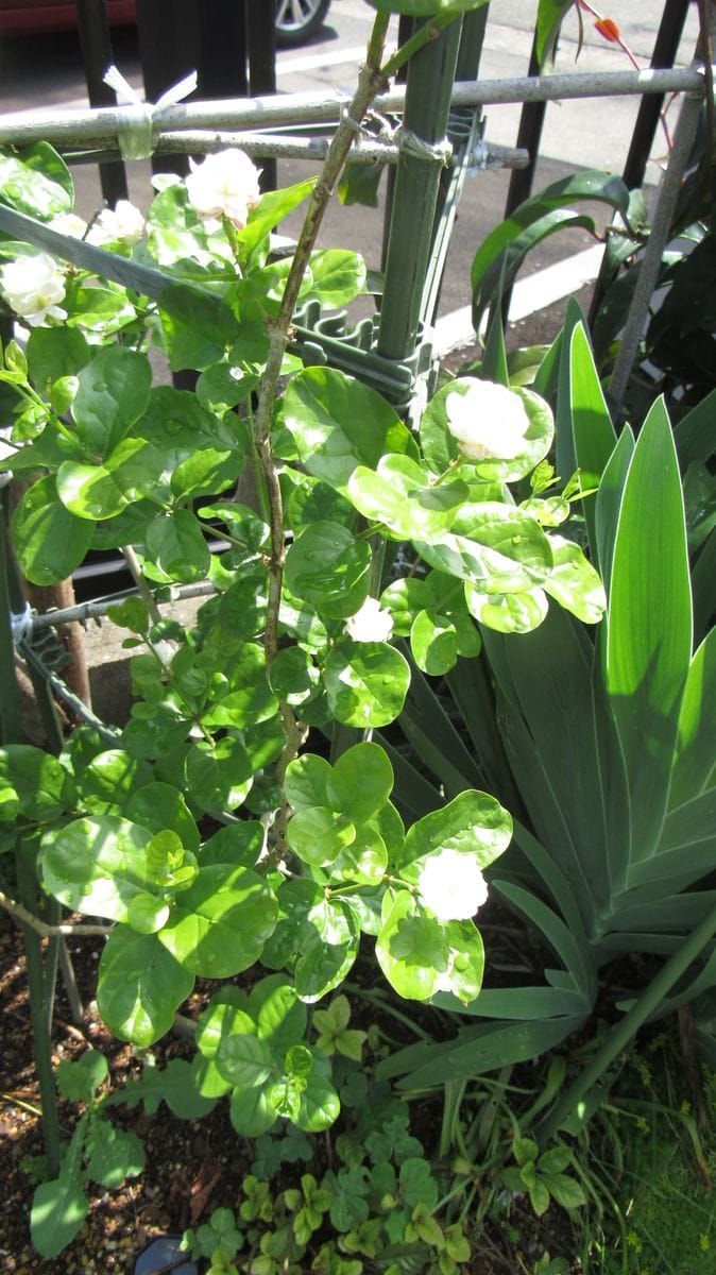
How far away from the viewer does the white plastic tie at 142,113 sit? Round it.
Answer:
about 76 cm
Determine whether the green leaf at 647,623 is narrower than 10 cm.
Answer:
yep
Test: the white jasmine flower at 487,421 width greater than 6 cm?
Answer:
nope
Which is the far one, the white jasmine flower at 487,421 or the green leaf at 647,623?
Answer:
the green leaf
